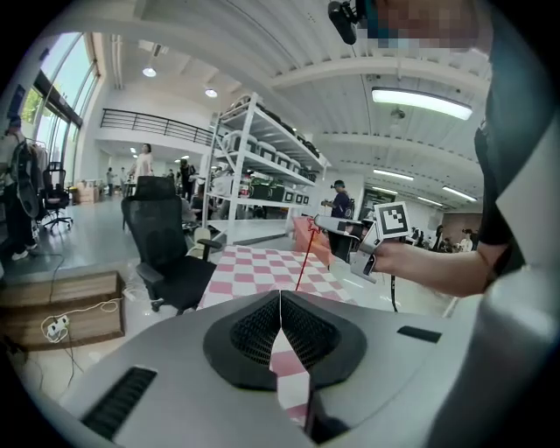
I want to know how far the desk at pixel (x=254, y=263) is from the camera.
A. 336 mm B. 673 mm
=> B
Give the 3D distance separating the desk at pixel (x=254, y=263) and point (x=388, y=227).
A. 609 mm B. 328 mm
=> A
What's the range from the camera to point (x=275, y=259)?
A. 768 mm B. 1082 mm
=> A
what is the distance from camera to point (x=179, y=306) minus the distance to point (x=388, y=227)
A. 430 mm B. 813 mm C. 1537 mm
=> A
I want to know how far point (x=179, y=306) is from point (x=252, y=286).
A. 314 mm B. 582 mm
=> B
Is point (x=285, y=132) more remote from the camera than point (x=189, y=129)?
A. No B. Yes
=> A
what is distance between point (x=265, y=269) and point (x=275, y=259)
A. 60 mm B. 625 mm C. 131 mm D. 286 mm
=> C
Could you figure out which of point (x=252, y=286) and point (x=265, y=269) is farther away?
A. point (x=265, y=269) B. point (x=252, y=286)
=> A
